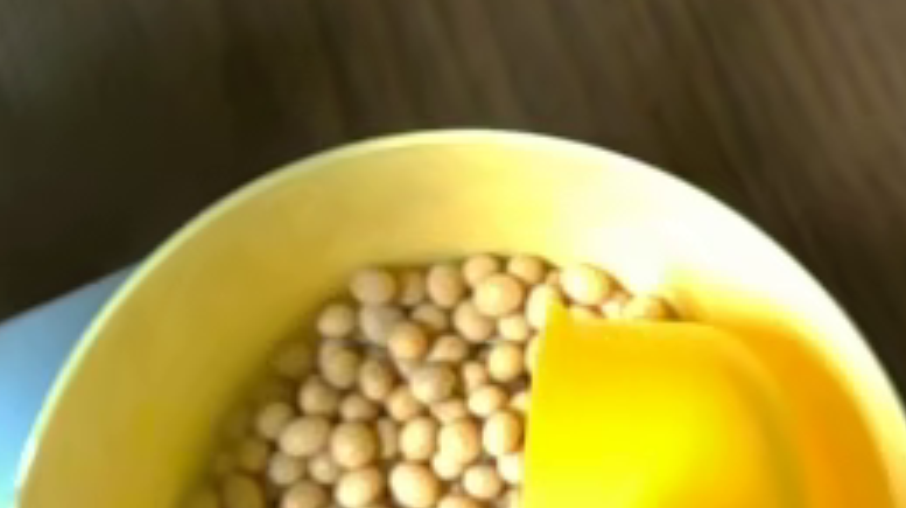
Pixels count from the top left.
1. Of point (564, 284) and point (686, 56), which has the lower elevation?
point (686, 56)
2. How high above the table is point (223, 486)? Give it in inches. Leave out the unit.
1.9
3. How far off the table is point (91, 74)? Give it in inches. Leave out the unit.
0.0
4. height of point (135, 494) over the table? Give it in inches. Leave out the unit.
2.5
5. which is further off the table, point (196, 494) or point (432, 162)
point (432, 162)
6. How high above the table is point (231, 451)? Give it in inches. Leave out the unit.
1.9
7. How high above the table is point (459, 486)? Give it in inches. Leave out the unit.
2.0
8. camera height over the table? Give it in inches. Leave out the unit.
9.1
